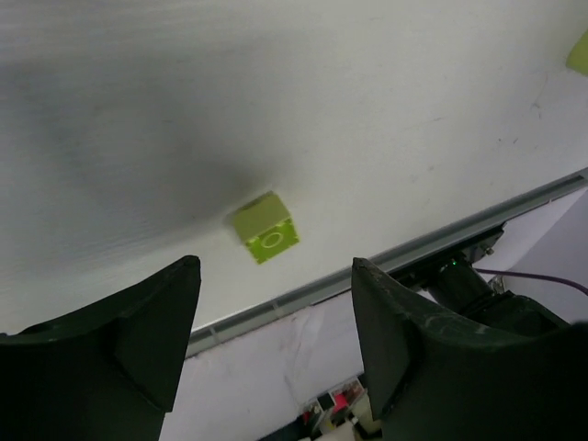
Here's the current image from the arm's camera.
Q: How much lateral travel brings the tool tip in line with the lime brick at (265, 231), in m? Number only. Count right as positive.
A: -0.007
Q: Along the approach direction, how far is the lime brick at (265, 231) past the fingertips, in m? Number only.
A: 0.044
